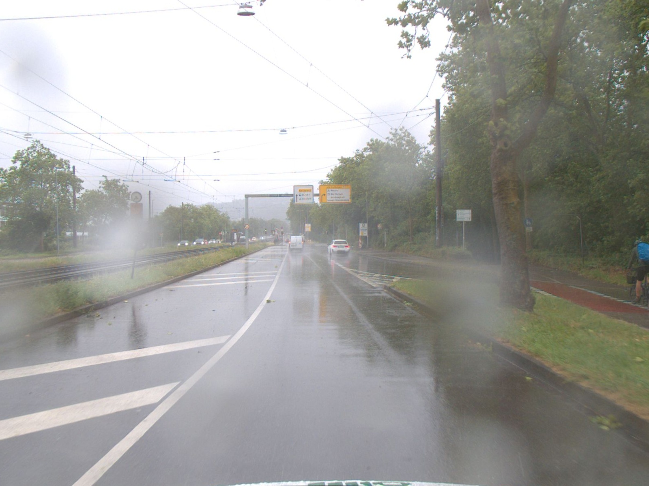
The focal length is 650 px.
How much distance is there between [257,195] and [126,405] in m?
68.5

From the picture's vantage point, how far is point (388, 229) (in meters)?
74.6

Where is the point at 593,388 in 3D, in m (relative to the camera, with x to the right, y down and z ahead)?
(2.60, 1.34, 6.34)

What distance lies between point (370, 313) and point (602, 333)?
210 ft

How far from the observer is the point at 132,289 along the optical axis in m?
17.1

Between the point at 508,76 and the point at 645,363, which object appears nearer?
the point at 645,363

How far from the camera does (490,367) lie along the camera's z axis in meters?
7.85

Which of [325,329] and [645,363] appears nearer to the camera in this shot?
[645,363]

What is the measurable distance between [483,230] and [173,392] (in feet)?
247

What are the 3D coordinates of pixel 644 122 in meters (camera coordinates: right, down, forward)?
(14.30, -5.13, 29.21)

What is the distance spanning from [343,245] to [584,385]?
5245cm

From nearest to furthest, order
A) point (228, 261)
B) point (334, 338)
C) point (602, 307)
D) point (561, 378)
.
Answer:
point (561, 378) → point (602, 307) → point (228, 261) → point (334, 338)

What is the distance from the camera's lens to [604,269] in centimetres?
3038

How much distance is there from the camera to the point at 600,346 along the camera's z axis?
8.24 m

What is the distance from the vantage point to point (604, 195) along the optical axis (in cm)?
3040

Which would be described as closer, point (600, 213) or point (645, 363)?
point (645, 363)

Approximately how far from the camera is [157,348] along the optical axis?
30.0 ft

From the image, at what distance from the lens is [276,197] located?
242 feet

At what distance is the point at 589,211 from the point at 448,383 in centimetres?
3170

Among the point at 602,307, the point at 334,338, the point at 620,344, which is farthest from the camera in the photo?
the point at 334,338

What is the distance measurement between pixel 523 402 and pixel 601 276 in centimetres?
1891

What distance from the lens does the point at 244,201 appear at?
73.8 m

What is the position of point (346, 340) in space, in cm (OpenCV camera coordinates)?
(249, 1051, 7374)
